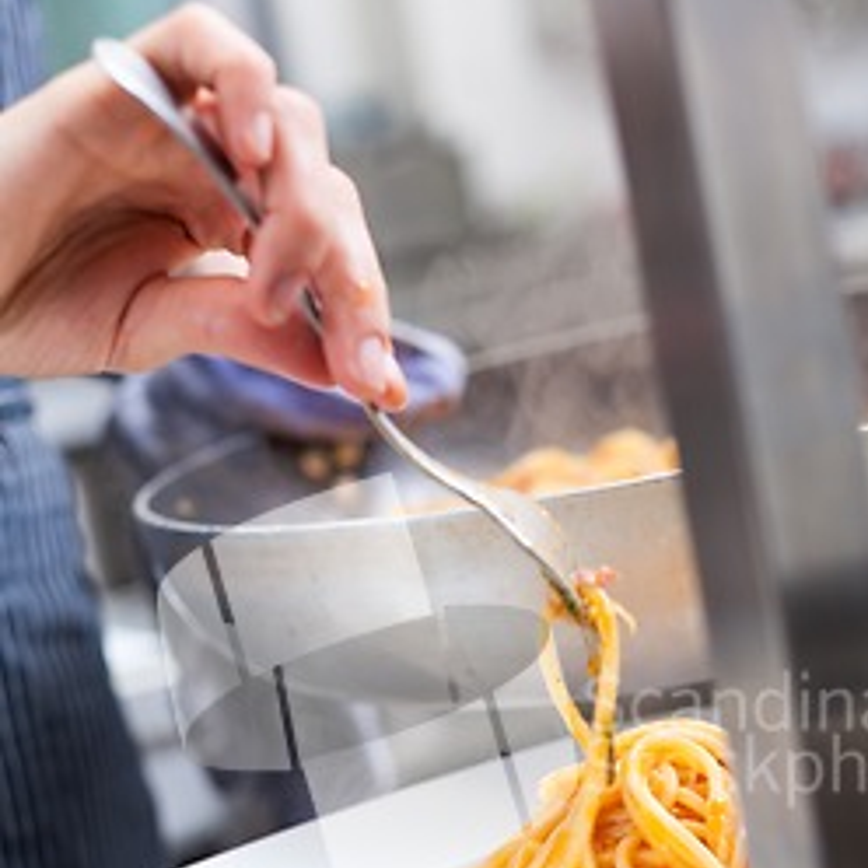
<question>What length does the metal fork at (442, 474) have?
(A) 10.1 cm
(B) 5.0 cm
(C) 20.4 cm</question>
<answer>C</answer>
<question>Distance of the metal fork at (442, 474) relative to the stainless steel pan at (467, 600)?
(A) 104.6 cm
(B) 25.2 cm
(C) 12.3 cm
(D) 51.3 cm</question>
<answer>C</answer>
